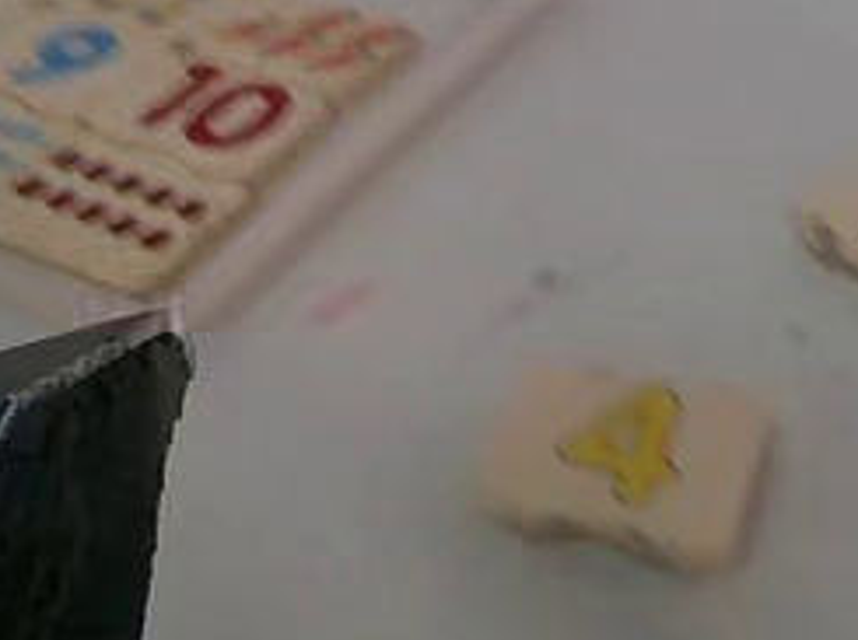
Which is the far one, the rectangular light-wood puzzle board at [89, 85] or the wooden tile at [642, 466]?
I'd go with the rectangular light-wood puzzle board.
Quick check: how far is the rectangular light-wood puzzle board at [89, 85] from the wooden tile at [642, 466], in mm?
That's roughly 131 mm.
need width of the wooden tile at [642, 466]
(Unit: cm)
About 3.5 cm, judging by the image.
